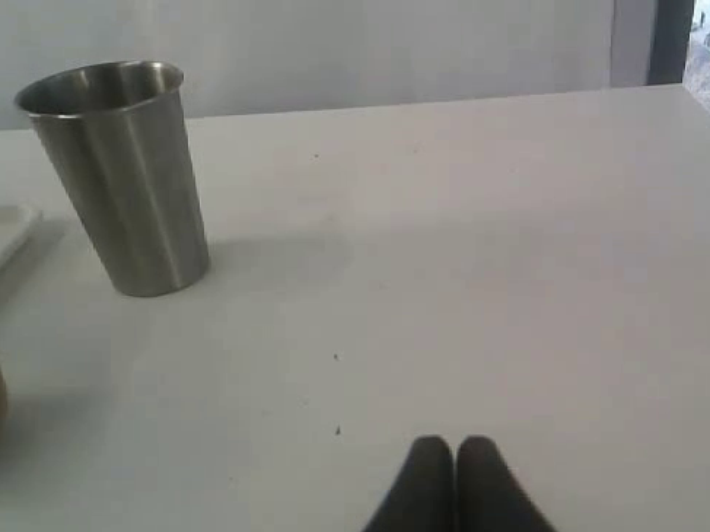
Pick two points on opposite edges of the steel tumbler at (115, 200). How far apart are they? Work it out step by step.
Actual size ≈ 13.4 cm
Endpoints: (95, 64), (129, 295)
Size in pixels = √((129 - 95)² + (295 - 64)²) = 233 px
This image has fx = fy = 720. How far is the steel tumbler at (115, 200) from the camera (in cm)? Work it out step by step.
Depth = focal length · actual size / size in pixels = 720 · 13.4 / 233 = 41.4 cm
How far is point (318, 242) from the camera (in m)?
0.49
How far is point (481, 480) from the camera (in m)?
0.10
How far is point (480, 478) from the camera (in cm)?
10.0
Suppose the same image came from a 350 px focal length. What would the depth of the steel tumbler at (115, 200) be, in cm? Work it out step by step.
Depth = focal length · actual size / size in pixels = 350 · 13.4 / 233 = 20.1 cm
